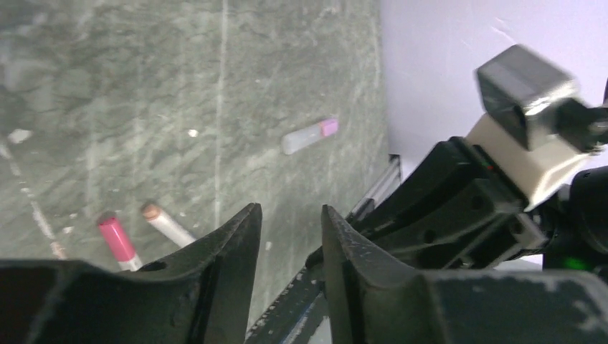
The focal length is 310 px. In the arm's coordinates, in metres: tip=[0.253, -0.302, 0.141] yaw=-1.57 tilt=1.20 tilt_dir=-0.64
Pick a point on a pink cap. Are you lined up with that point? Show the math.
Pink cap: pixel (115, 236)
Where the gripper would land if it went straight down: (138, 191)
Offset right in the picture ≈ -0.018 m
Offset up in the picture ≈ -0.029 m
Picture right, in the arm's axes = (cos(yaw), sin(yaw)) = (cos(-1.57), sin(-1.57)) = (0.001, -1.000)
Picture up, in the arm's axes = (-sin(yaw), cos(yaw)) = (1.000, 0.001)
Move = offset right × picture right + offset up × picture up = -0.018 × (0.001, -1.000) + (-0.029) × (1.000, 0.001) = (-0.029, 0.018) m
Target = tip + move = (0.253, -0.302) + (-0.029, 0.018) = (0.224, -0.284) m
Distance to move = √((-0.029)² + 0.018²) = 0.034 m
Lined up (within 0.02 m)? 0.034 ≥ 0.02, so no
